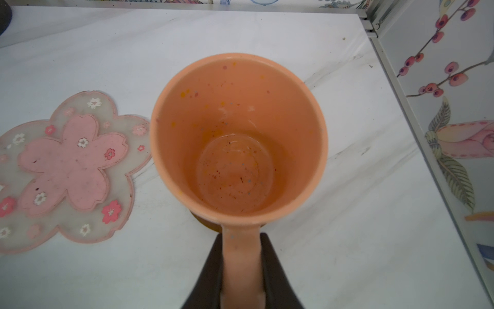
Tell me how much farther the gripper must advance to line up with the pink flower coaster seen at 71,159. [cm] 8.9 centimeters.
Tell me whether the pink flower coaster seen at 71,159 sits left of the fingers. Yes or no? Yes.
